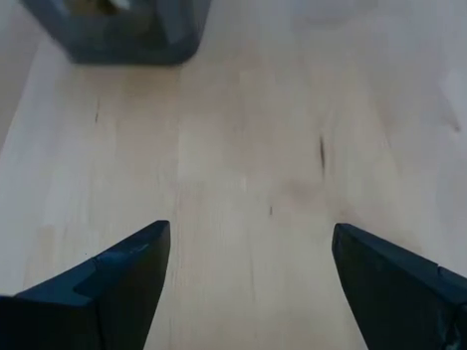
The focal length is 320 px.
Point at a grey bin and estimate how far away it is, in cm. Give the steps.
Location: (148, 34)
Endpoints: (48, 32), (202, 32)
Apparent span = 202 - 48 = 154 px
Real span ≈ 12.3 cm
Distance from the camera = focal length × real span / apparent span = 320 × 12.3 / 154 = 25.6 cm
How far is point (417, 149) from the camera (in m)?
0.20
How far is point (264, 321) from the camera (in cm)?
16.9
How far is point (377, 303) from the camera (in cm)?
8.0
